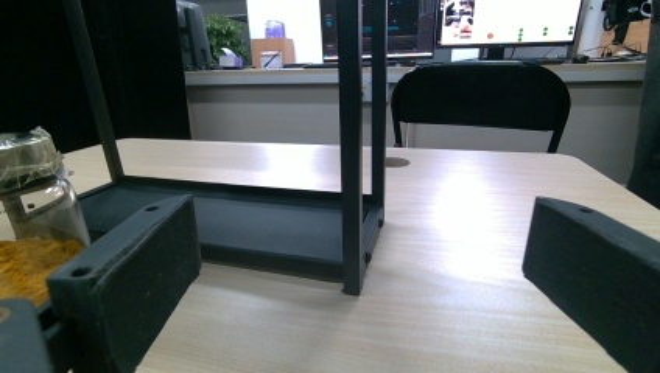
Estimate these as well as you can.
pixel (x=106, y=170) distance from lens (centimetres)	50
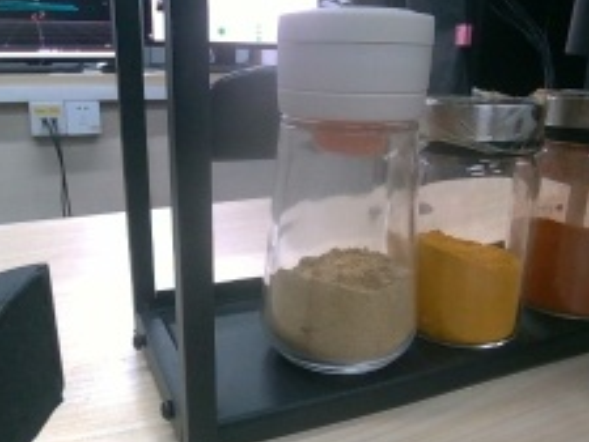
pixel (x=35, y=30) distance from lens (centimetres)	176
